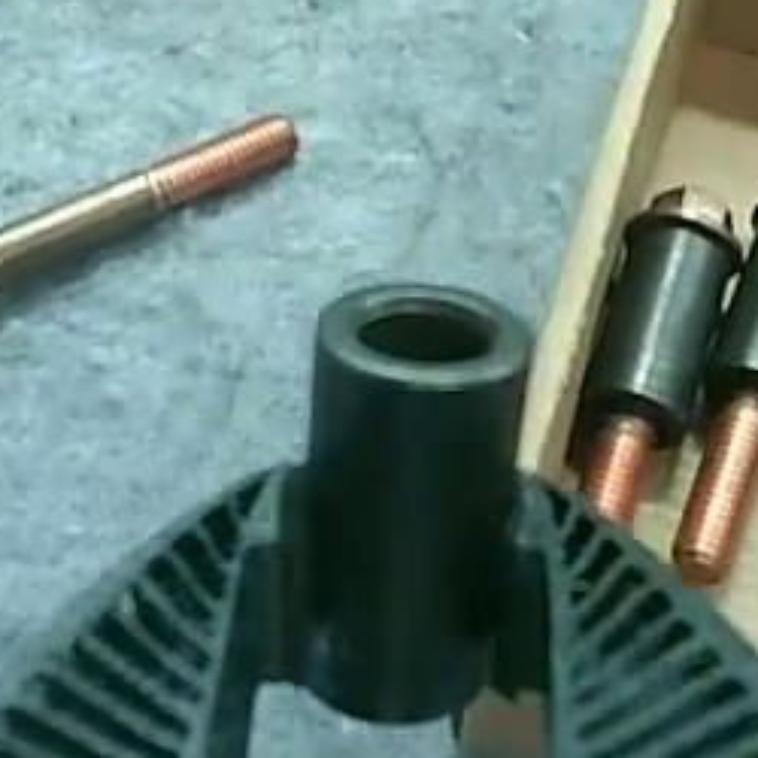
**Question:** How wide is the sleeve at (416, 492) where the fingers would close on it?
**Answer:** 1.8 centimeters

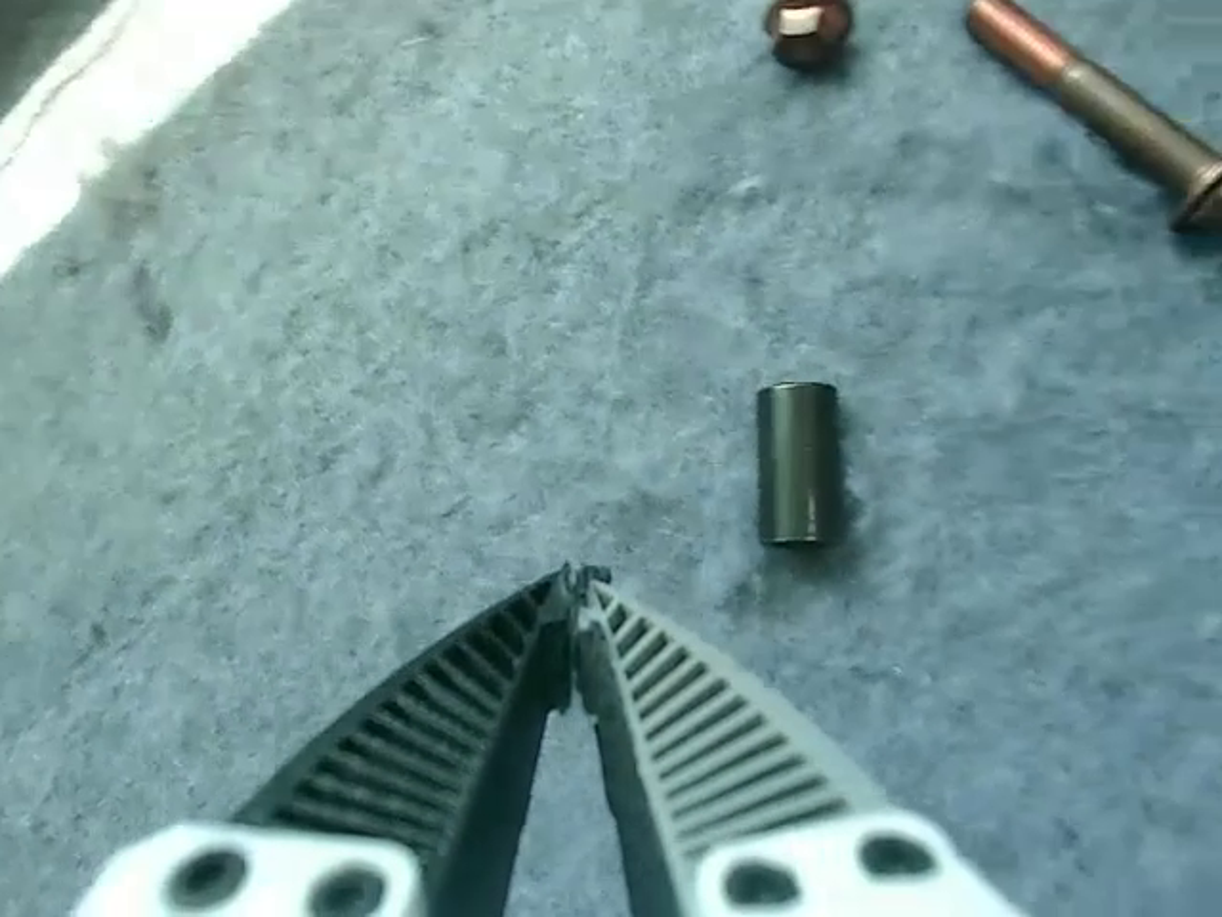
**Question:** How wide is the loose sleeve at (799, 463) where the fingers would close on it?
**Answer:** 1.8 centimeters

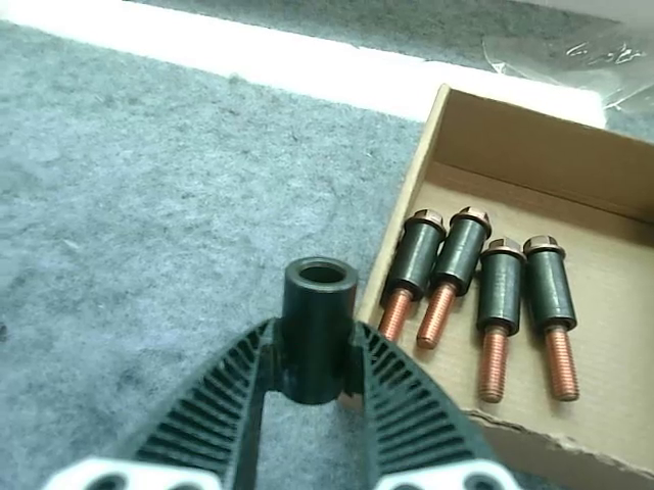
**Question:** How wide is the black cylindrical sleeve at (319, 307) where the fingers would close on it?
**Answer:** 1.8 centimeters

